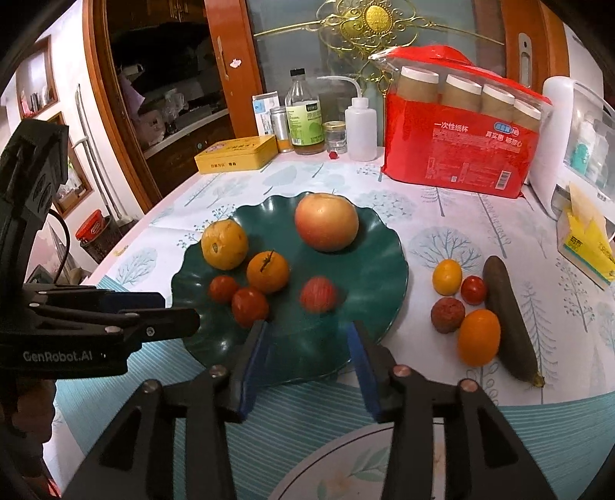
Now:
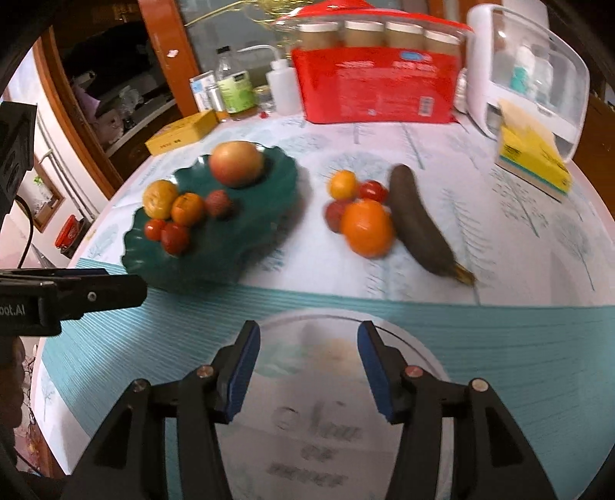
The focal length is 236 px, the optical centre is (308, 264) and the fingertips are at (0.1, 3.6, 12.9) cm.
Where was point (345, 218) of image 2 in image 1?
[466, 328]
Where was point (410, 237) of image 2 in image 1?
[505, 345]
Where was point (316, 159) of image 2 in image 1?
[407, 229]
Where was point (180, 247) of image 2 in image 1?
[255, 321]
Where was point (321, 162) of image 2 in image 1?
[414, 235]
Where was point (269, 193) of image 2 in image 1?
[367, 269]
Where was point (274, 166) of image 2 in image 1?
[367, 232]
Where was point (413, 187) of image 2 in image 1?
[510, 289]
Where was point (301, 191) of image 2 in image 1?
[406, 277]
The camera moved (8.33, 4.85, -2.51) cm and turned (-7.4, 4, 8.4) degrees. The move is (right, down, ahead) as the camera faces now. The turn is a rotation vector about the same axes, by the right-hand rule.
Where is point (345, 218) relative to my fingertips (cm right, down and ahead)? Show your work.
Match in image 1: (466, 328)
Lens distortion: too large to triangulate
Depth by eye: about 18.1 cm
Right of the camera = (x - centre x) * depth / focal length = (345 - 308) * 18.1 / 236 = 2.8 cm
Down from the camera = (y - centre y) * depth / focal length = (218 - 264) * 18.1 / 236 = -3.5 cm
From the fingertips = (right, down, depth) - fingertips = (2.8, -3.5, 18.1) - (0.1, 3.6, 12.9) = (2.7, -7.1, 5.2) cm
Between the fingers? no
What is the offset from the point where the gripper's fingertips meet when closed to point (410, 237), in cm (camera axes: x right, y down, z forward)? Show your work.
Match in image 1: (505, 345)
Lens distortion: too large to triangulate
Depth by eye: about 17.5 cm
Right of the camera: about 8.2 cm
Down from the camera: about -2.2 cm
From the fingertips = (right, down, depth) - fingertips = (8.2, -2.2, 17.5) - (0.1, 3.6, 12.9) = (8.1, -5.8, 4.6) cm
Between the fingers? no
